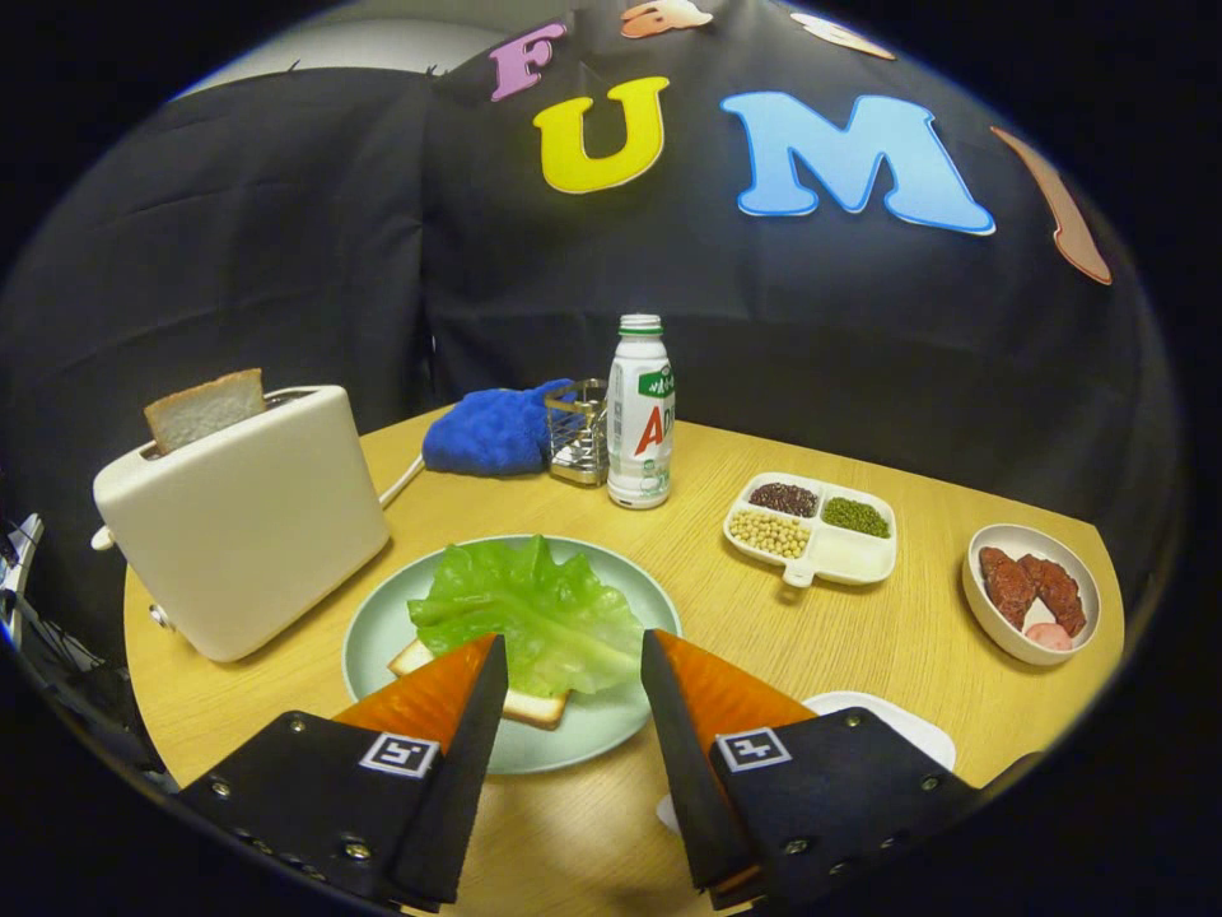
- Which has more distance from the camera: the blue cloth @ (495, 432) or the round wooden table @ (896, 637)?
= blue cloth
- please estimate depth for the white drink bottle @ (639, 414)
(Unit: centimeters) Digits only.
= 37
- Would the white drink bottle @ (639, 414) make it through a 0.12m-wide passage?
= Yes
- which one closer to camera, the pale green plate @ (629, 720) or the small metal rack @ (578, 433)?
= pale green plate
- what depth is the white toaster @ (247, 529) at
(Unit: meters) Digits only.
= 0.21
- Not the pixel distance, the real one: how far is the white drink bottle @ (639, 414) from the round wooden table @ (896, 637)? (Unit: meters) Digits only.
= 0.31
